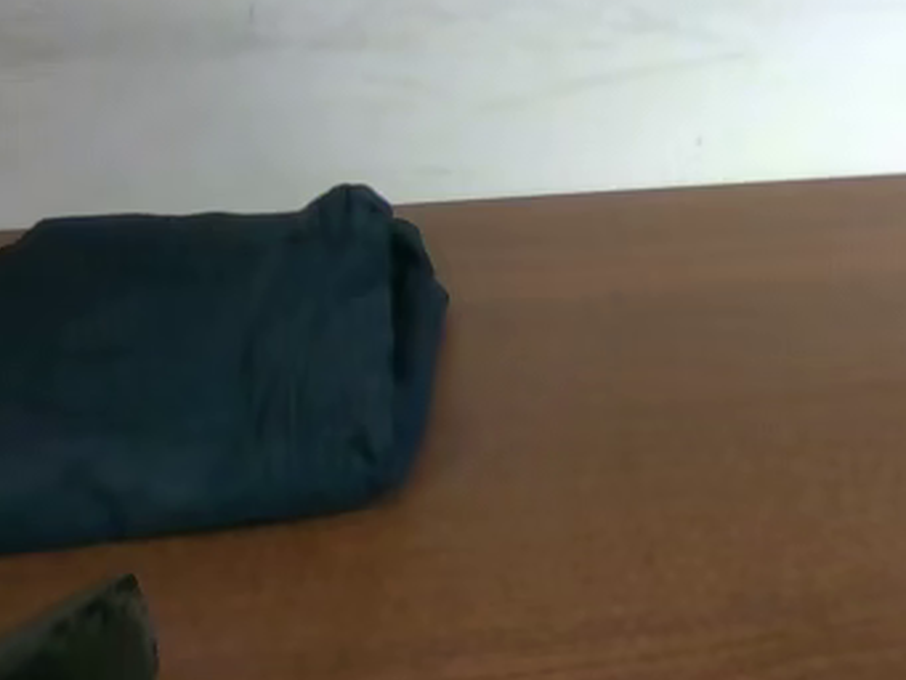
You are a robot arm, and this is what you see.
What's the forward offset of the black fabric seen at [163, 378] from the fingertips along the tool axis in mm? Still 250 mm.
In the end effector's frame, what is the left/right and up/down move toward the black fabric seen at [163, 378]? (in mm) It's 179 mm left and 119 mm down in the gripper's frame.
